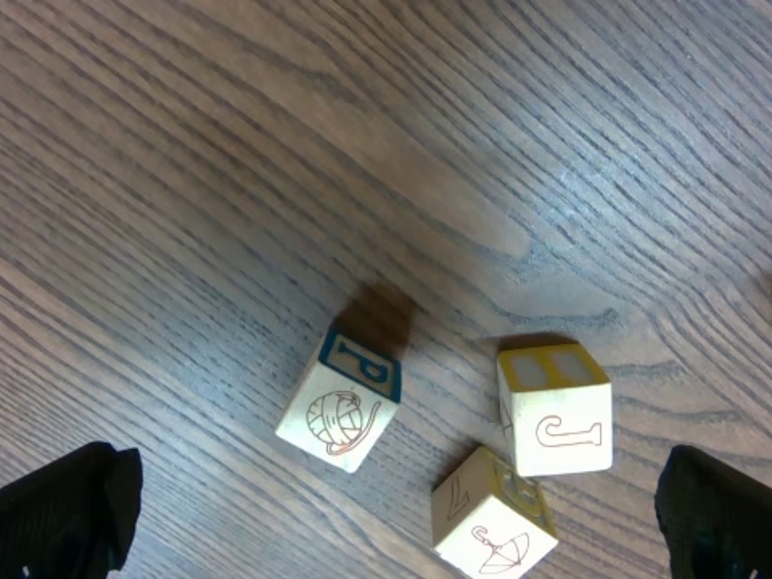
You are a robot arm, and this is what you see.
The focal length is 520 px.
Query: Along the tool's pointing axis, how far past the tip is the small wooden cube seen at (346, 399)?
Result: about 5.9 centimetres
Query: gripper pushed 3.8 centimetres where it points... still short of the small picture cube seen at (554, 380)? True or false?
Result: true
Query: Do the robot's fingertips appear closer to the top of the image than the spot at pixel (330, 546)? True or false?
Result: true
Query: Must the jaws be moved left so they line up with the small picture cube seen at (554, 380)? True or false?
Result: false
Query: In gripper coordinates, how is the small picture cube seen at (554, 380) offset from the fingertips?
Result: right by 5.5 centimetres, down by 2.3 centimetres, forward by 6.2 centimetres
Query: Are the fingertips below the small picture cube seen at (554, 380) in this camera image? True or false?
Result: true
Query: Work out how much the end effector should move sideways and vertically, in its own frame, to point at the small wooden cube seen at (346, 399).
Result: left by 0.9 centimetres, down by 2.9 centimetres
